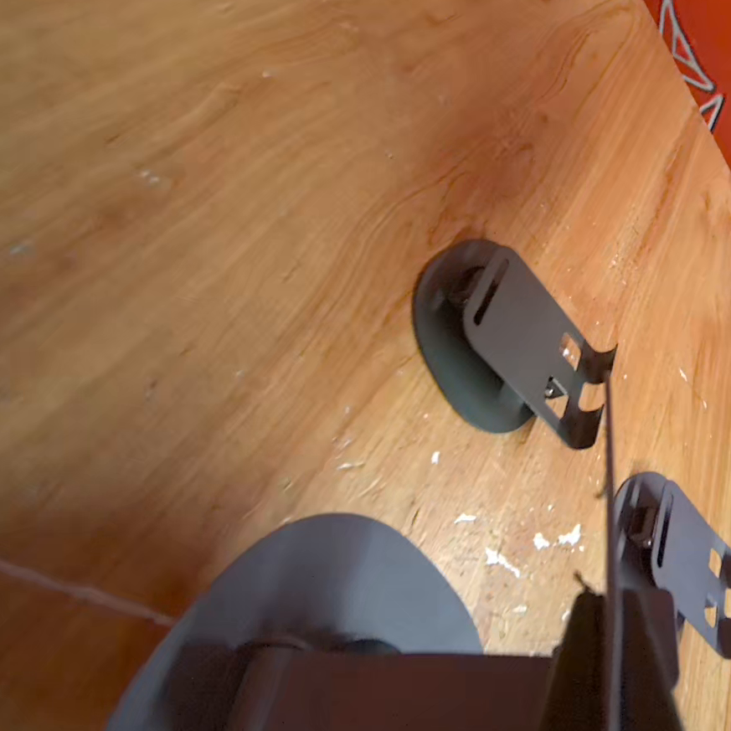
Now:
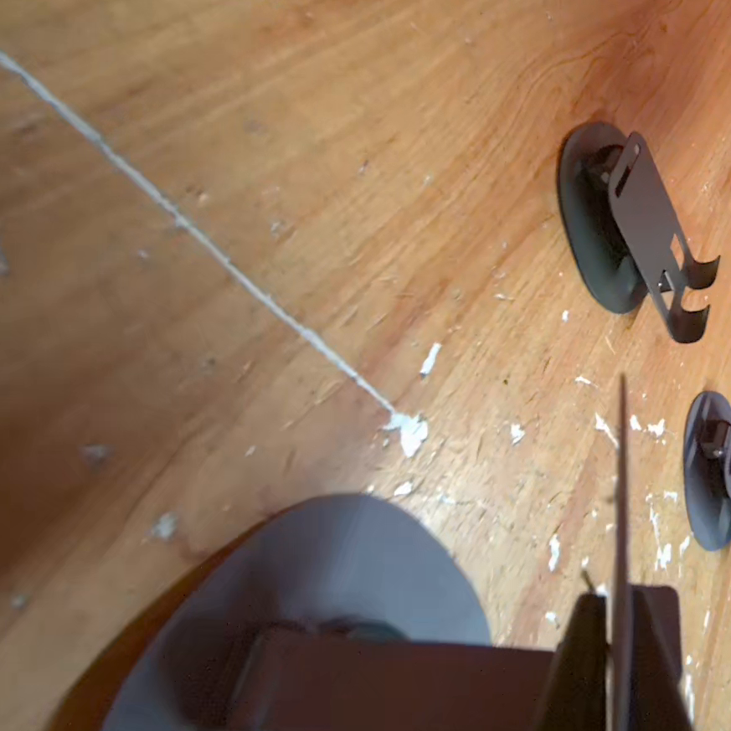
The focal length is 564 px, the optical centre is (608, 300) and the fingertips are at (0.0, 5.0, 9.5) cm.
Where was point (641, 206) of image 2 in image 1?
[511, 322]
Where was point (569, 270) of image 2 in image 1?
[437, 408]
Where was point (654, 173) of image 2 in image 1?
[530, 280]
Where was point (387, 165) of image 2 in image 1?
[182, 377]
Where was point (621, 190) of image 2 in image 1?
[482, 316]
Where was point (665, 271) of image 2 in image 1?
[552, 378]
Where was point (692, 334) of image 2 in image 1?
[586, 439]
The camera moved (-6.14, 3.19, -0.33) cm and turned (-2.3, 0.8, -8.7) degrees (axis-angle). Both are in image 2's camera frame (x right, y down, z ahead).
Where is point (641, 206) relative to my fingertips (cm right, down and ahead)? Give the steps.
In image 1: (511, 322)
Lens distortion: small
Without the rotation = (511, 322) rotated by (2.3, -0.8, 8.7) degrees = (502, 284)
Shift in x = 502 - 641 = -139 px
Pixels from centre = 502 - 608 = -106 px
Depth = (focal length * move right - pixels from centre * move ahead) / shift = (564 * (-6.14) - (-106) * (-0.33)) / (-139) = (-3462.96 - 34.98) / (-139) = -3497.94 / (-139) = 25.2 cm
Right of the camera ≈ 1.5 cm
Down from the camera ≈ -3.9 cm
From the fingertips = (right, down, depth) - fingertips = (1.5, -3.9, 25.2) - (0.0, 5.0, 9.5) = (1.5, -8.9, 15.7) cm
Would the fingertips close on that exact spot? no
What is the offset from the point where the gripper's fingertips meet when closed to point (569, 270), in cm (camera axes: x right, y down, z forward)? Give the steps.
In image 1: (437, 408)
Lens distortion: small
Without the rotation = (437, 408) rotated by (2.3, -0.8, 8.7) degrees = (417, 358)
Shift in x = 417 - 569 = -152 px
Pixels from centre = 417 - 608 = -191 px
Depth = (focal length * move right - pixels from centre * move ahead) / shift = (564 * (-6.14) - (-191) * (-0.33)) / (-152) = (-3462.96 - 63.03) / (-152) = -3525.99 / (-152) = 23.2 cm
Right of the camera = (x - centre x) * depth / focal length = (569 - 608) * 23.2 / 564 = -1.6 cm
Down from the camera = (y - centre y) * depth / focal length = (270 - 300) * 23.2 / 564 = -1.2 cm
From the fingertips = (right, down, depth) - fingertips = (-1.6, -1.2, 23.2) - (0.0, 5.0, 9.5) = (-1.6, -6.2, 13.7) cm
Would the fingertips close on that exact spot? no
